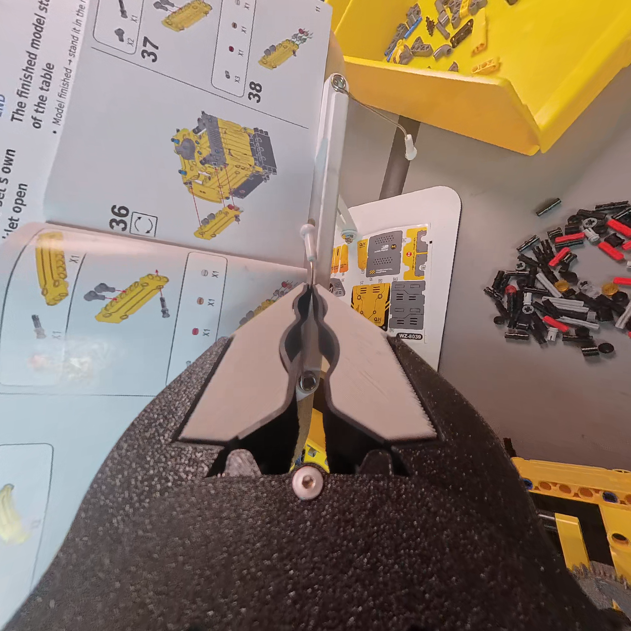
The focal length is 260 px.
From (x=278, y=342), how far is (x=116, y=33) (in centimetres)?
18.6

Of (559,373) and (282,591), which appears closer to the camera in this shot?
(282,591)

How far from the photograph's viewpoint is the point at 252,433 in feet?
0.213

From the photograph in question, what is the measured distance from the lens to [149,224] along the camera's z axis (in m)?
0.137

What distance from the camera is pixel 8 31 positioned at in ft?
0.407

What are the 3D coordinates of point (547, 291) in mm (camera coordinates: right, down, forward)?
(184, -19, 210)

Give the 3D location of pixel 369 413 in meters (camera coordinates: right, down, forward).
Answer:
(0.014, 0.026, 0.070)

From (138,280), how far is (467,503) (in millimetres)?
144

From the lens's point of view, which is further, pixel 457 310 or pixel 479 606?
pixel 457 310

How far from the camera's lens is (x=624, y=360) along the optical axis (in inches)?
7.08

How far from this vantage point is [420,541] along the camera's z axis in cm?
4.5

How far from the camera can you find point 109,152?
0.439 ft

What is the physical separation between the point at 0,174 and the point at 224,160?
3.91 inches

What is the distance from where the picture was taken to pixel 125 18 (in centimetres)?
14.0

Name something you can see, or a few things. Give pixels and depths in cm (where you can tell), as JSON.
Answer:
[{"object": "open instruction booklet", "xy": [171, 164], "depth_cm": 14.3}, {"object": "clear booklet stand panel", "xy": [329, 164]}]

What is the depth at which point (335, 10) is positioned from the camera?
306 millimetres

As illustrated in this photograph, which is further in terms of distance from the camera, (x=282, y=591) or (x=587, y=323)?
(x=587, y=323)

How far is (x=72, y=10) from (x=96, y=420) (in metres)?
0.202
